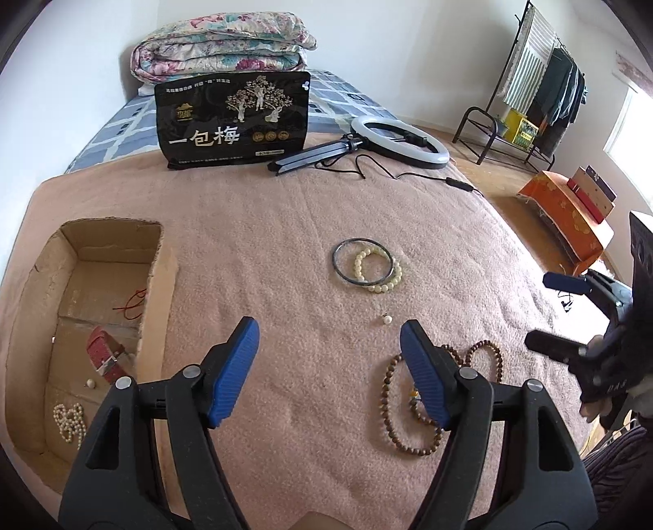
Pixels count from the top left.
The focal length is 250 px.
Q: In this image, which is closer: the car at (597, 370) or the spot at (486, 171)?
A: Car not found.
Q: quick q: the open cardboard box farther from cam than the spot at (374, 122)? Answer yes or no.
A: No.
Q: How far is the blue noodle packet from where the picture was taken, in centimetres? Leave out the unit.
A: No blue noodle packet in view.
Q: Say which is nearer to the lens: the black printed bag or the spot at (371, 174).
A: black printed bag
Q: Locate the pink-brown blanket with one point.
A: (253, 228)
